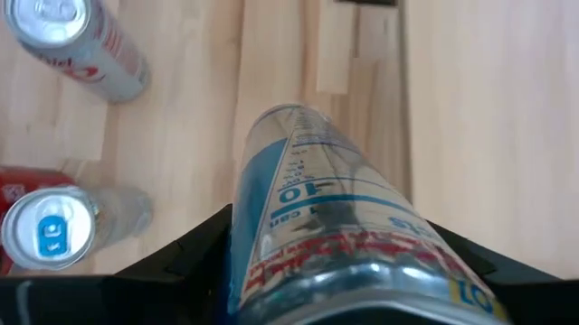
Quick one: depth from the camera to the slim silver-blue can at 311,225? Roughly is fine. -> 6 centimetres
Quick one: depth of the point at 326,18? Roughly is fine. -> 37 centimetres
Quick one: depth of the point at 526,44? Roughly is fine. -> 24 centimetres
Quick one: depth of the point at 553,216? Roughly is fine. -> 23 centimetres
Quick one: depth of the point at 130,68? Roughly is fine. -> 28 centimetres
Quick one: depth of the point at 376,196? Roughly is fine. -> 7 centimetres
